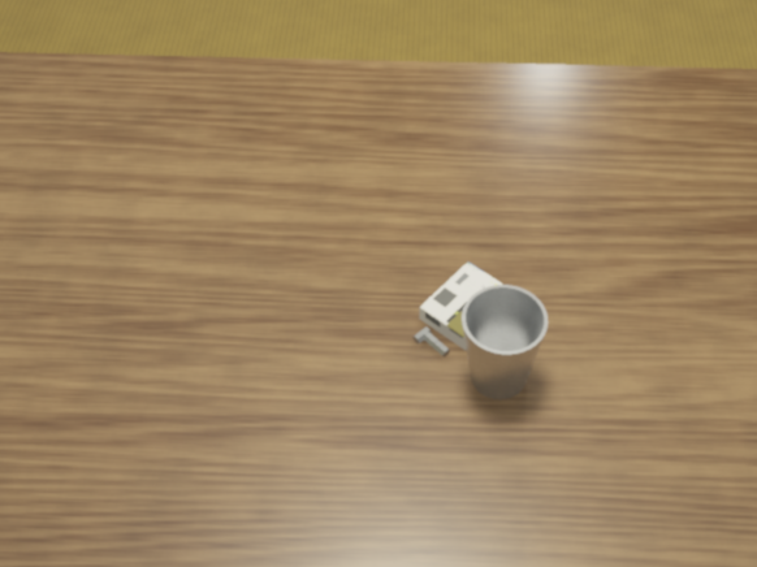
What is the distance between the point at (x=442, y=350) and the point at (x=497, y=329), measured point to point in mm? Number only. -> 55
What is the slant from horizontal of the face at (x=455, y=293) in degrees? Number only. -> 0
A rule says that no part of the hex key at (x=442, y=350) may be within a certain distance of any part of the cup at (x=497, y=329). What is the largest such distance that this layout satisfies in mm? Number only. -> 24
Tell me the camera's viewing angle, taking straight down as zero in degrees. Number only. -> 38
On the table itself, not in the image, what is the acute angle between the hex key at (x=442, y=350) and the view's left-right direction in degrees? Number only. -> 48
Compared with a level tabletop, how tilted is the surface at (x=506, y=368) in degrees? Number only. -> 83
